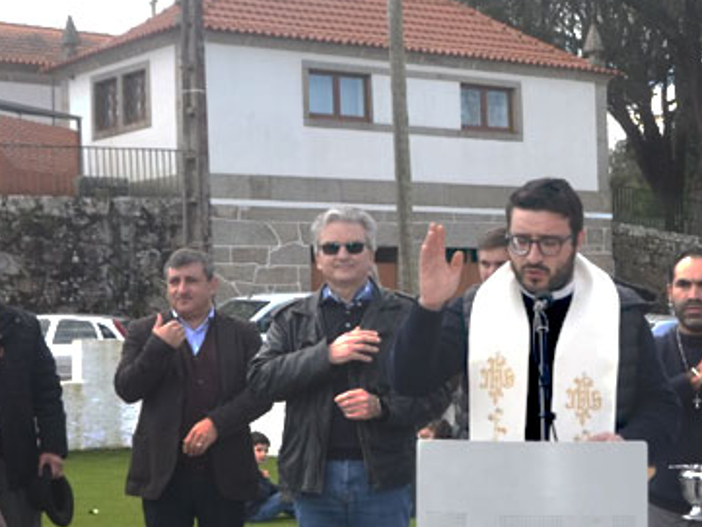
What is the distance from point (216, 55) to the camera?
3151 cm

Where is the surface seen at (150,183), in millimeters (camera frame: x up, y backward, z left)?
(1511, -32335, 3802)

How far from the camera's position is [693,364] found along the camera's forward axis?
258 inches

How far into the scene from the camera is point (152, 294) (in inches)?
1231

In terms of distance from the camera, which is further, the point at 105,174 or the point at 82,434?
the point at 105,174

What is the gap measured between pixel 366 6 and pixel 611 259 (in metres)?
7.85

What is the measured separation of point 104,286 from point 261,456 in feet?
76.4

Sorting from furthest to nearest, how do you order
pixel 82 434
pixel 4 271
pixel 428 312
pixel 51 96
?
pixel 51 96 → pixel 4 271 → pixel 82 434 → pixel 428 312

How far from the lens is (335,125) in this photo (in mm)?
33006

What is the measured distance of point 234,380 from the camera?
7.73 metres

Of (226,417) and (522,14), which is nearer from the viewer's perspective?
(226,417)

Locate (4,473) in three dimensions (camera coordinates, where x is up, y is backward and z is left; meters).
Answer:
(-1.04, -8.33, 1.72)

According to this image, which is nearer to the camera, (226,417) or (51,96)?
(226,417)

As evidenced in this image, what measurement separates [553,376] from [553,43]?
40.7m

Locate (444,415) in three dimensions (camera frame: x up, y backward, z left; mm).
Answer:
(-575, -6450, -354)

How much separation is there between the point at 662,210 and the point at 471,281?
12.4m

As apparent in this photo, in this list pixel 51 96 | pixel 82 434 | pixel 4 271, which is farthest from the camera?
pixel 51 96

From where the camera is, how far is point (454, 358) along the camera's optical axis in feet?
16.3

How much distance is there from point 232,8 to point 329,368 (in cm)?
2667

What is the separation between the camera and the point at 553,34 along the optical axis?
145ft

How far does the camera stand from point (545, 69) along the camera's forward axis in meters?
36.0

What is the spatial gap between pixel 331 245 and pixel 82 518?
8.08 meters

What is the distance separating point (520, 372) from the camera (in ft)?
14.9
